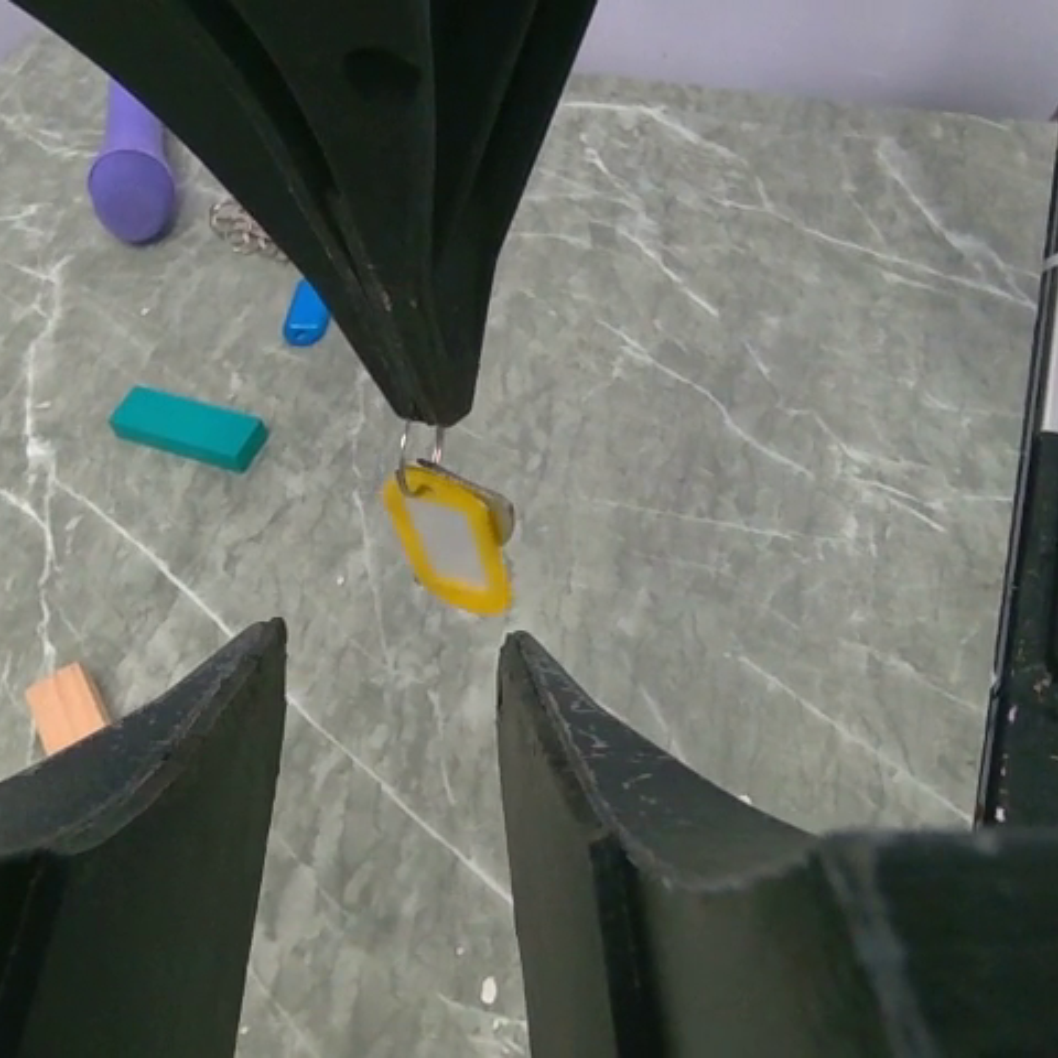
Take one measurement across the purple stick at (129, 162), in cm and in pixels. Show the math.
Real size ≈ 4.4 cm
Endpoints: (88, 172), (165, 154)
Size in pixels = √((165 − 88)² + (172 − 154)²) = 79 px
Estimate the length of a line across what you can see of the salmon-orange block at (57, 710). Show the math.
Real size ≈ 2.9 cm
Endpoints: (33, 723), (100, 689)
Size in pixels = √((100 − 33)² + (723 − 689)²) = 75 px
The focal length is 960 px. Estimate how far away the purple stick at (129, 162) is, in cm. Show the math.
Distance from the camera = focal length × real size / size in pixels = 960 × 4.4 / 79 = 53.5 cm
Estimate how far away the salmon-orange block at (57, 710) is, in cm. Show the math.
Distance from the camera = focal length × real size / size in pixels = 960 × 2.9 / 75 = 37.1 cm
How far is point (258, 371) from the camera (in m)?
0.49
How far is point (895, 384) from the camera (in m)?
0.43
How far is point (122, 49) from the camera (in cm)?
10.4
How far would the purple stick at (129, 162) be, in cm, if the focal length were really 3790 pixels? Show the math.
Distance from the camera = focal length × real size / size in pixels = 3790 × 4.4 / 79 = 211.1 cm
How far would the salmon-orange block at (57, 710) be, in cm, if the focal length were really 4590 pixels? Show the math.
Distance from the camera = focal length × real size / size in pixels = 4590 × 2.9 / 75 = 177.5 cm
